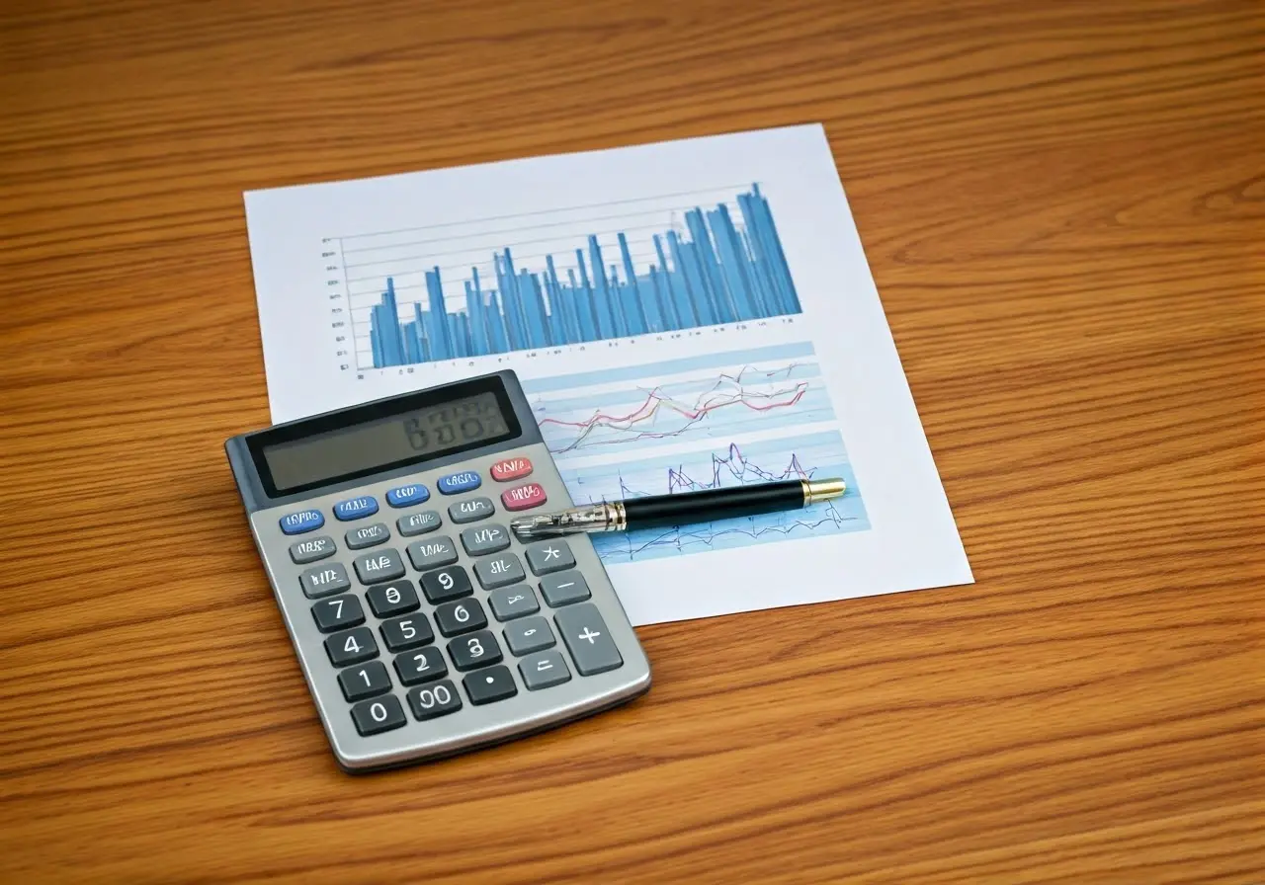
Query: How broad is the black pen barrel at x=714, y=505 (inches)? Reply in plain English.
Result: The estimated width of the black pen barrel at x=714, y=505 is 0.4 in.
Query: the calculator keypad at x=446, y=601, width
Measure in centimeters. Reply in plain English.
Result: A gripper closing on the calculator keypad at x=446, y=601 needs an opening of about 10.9 cm.
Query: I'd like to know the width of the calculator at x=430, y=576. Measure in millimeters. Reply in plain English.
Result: The real width of the calculator at x=430, y=576 is roughly 105 mm.
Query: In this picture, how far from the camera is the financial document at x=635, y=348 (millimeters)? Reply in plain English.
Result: Along the camera's viewing axis, the financial document at x=635, y=348 is 752 mm out.
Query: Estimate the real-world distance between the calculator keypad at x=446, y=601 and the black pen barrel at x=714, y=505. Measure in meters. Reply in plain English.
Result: The vector from the calculator keypad at x=446, y=601 to the black pen barrel at x=714, y=505 has a length of 0.101 m.
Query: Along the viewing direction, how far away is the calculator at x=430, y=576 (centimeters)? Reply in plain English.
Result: The calculator at x=430, y=576 is at a depth of 66.0 cm.
